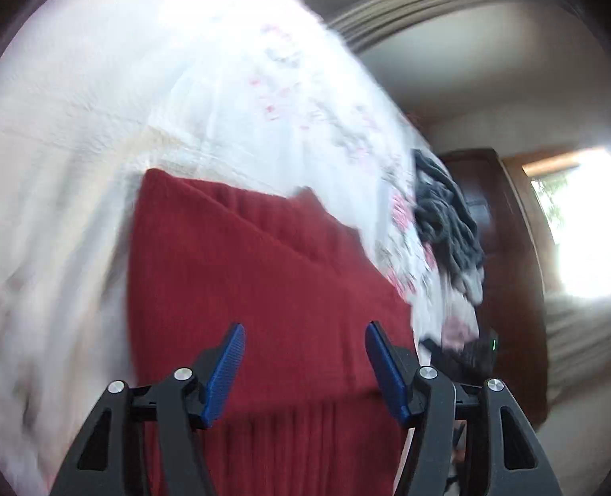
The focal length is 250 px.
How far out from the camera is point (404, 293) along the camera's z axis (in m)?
0.46

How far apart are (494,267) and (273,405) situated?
1306 millimetres

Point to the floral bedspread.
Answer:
(85, 190)

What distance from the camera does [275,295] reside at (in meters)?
0.21

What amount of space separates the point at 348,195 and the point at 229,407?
0.37 metres

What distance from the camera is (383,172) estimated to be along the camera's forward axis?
0.59m

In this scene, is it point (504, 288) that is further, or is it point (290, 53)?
point (504, 288)

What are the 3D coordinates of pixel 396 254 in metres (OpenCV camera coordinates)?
(0.192, 0.013, 0.489)

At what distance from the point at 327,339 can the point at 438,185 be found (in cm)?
80.8

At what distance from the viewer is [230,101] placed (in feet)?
0.88

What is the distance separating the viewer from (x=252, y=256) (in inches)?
7.97

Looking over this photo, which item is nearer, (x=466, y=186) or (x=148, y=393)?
(x=148, y=393)

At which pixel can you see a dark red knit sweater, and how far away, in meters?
(264, 278), 0.204 meters

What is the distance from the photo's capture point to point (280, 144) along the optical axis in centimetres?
32.6

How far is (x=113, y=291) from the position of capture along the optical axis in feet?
0.39

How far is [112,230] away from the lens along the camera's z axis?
13.0 centimetres

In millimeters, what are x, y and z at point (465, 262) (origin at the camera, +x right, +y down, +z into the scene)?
(637, 49, 822)

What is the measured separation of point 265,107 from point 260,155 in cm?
10.7

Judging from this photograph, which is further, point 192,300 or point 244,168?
point 244,168

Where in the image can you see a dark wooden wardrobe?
[516,250]
